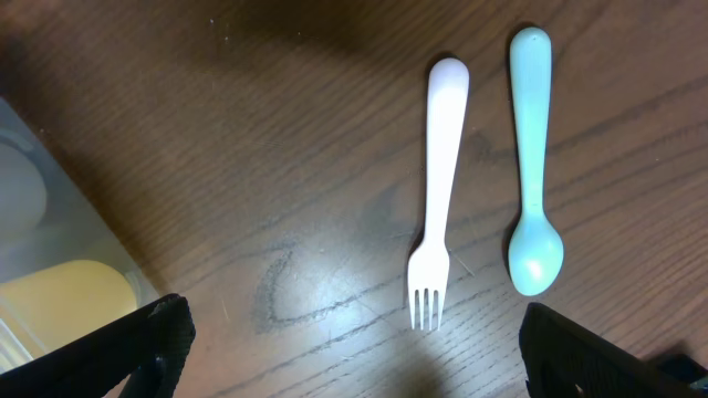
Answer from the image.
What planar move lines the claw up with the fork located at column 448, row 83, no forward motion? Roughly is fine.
2 inches to the right and 2 inches up

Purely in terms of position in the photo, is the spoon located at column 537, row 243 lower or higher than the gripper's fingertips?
higher

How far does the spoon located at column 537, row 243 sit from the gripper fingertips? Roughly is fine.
6 inches

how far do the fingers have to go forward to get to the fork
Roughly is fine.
5 inches

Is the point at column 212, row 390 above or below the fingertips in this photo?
below

